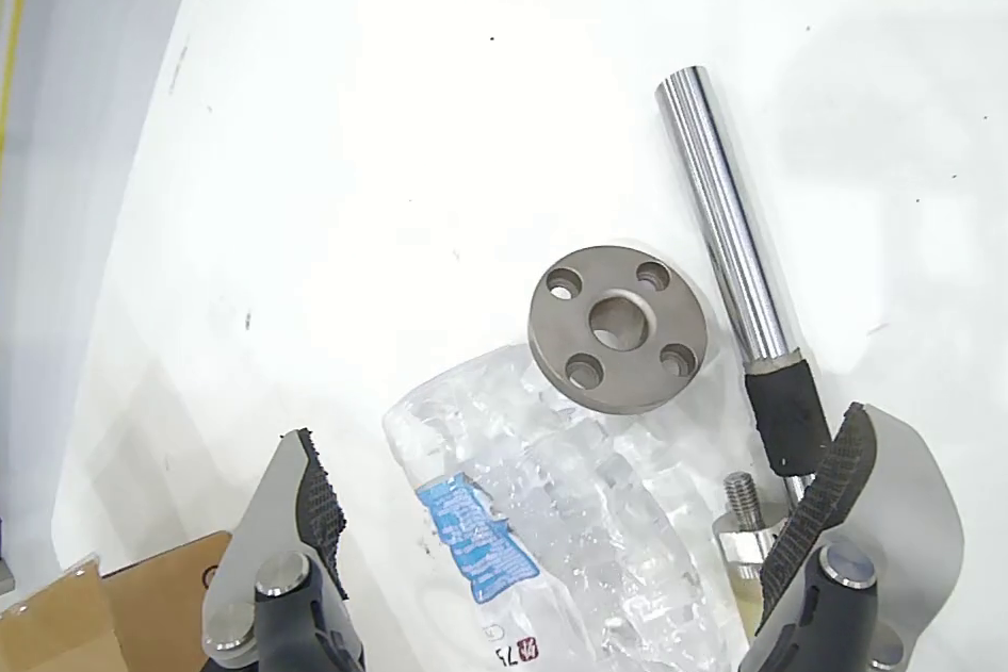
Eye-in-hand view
What is the depth value of the small bolt, in centimetres? Reply in plain English.
=> The photo places the small bolt at a depth of 16.0 cm.
Determine the physical width of the flange disc. (in centimetres) Reply in plain English.
=> Edge to edge, the flange disc spans 5.6 cm.
How far does the metal rod lie from the point of view of this shot, in centimetres? Reply in plain English.
=> The photo places the metal rod at a depth of 14.6 cm.
Tell me the distance from the viewpoint to the flange disc. (in centimetres) Reply in plain English.
=> The depth of the flange disc is 15.8 cm.
